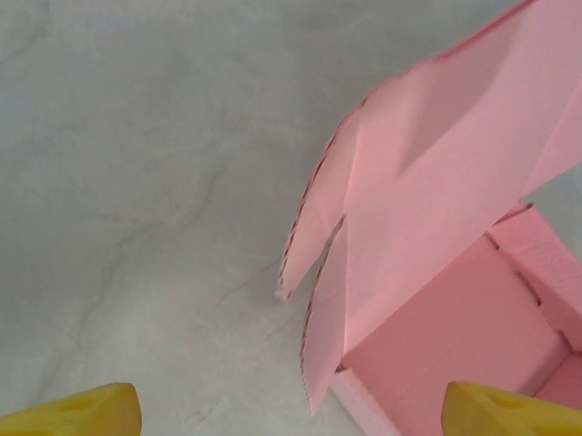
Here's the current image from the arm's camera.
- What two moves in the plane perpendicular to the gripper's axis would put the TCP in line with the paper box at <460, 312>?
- 10.8 cm to the right; 7.4 cm down
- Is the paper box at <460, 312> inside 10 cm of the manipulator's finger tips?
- No
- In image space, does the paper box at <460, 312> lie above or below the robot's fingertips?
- Above
